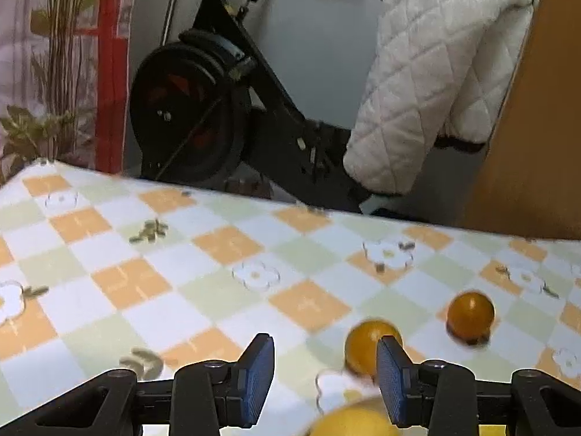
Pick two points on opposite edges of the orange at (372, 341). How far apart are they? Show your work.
Real size ~ 4.5 cm
Edge pixels: (350, 369), (389, 322)
Apparent size = sqrt((389 - 350)**2 + (369 - 322)**2) = 61 px
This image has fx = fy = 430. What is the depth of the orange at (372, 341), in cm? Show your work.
Depth = focal length * real size / apparent size = 430 * 4.5 / 61 = 31.7 cm
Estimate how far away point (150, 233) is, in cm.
41.5
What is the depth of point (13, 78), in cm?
66.4
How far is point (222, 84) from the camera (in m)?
1.126
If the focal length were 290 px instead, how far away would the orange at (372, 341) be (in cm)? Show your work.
Depth = focal length * real size / apparent size = 290 * 4.5 / 61 = 21.4 cm
